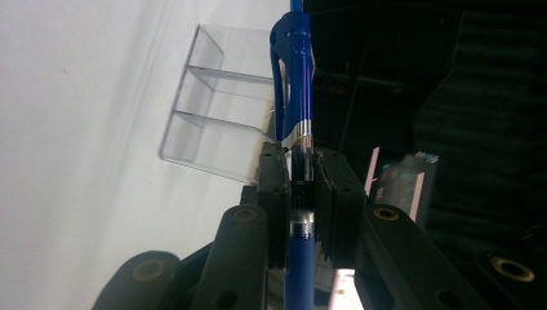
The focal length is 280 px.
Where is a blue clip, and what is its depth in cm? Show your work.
Pixel: (289, 35)
Edge pixels: (273, 80), (311, 78)
Apparent span = √((311 − 273)² + (80 − 78)²) = 38 px
Actual span ≈ 1.3 cm
Distance = focal length × actual span ÷ apparent span = 280 × 1.3 ÷ 38 = 9.6 cm
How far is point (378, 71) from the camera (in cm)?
194.5
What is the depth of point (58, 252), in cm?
17.1
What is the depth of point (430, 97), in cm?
203.1
